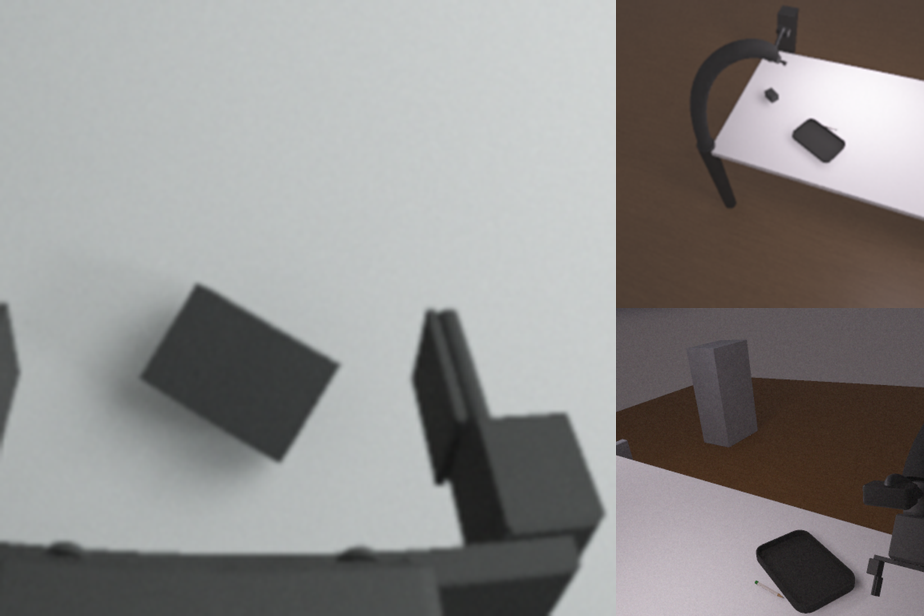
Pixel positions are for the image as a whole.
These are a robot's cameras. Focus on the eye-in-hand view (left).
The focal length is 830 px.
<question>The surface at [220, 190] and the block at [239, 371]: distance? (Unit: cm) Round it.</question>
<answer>Around 9 cm.</answer>
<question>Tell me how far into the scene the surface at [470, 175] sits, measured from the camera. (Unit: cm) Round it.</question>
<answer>Looks like 38 cm.</answer>
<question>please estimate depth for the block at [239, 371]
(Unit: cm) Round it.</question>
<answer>Roughly 34 cm.</answer>
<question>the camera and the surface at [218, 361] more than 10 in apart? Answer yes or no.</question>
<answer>yes</answer>
